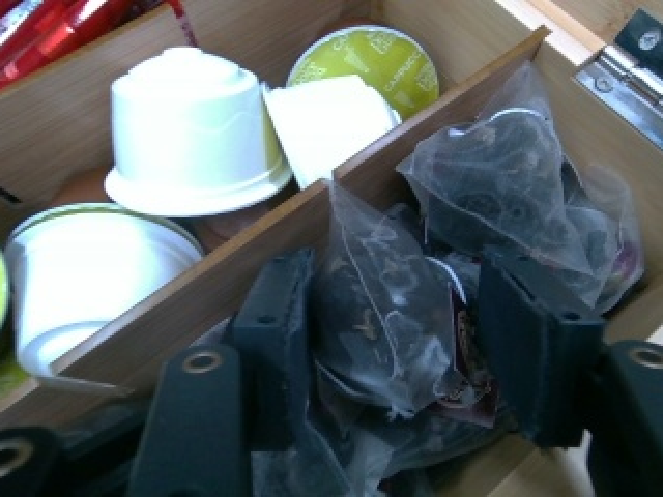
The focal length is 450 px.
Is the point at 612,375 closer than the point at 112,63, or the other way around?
the point at 612,375

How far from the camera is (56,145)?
0.435 feet

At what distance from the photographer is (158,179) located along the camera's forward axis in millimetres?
116

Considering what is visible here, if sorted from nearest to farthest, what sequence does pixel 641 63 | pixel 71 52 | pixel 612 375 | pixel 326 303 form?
1. pixel 612 375
2. pixel 326 303
3. pixel 641 63
4. pixel 71 52

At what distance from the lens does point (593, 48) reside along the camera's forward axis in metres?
0.111

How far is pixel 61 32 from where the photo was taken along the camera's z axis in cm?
12.8

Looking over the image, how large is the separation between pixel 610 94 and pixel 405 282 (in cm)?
7.2

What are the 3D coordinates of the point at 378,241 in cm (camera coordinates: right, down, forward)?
(1.0, -0.2, 9.9)

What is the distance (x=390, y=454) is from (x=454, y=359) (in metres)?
0.035

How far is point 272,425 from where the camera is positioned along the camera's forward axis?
7.2 centimetres

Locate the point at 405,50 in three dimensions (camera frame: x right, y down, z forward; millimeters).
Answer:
(23, -61, 138)

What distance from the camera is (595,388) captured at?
0.062 metres

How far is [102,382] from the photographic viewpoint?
0.332ft

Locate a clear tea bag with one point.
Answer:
(382, 301)

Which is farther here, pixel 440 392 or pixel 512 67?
pixel 512 67

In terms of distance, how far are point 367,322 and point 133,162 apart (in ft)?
0.239

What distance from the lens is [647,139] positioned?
104 mm

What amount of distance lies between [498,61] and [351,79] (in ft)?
0.135
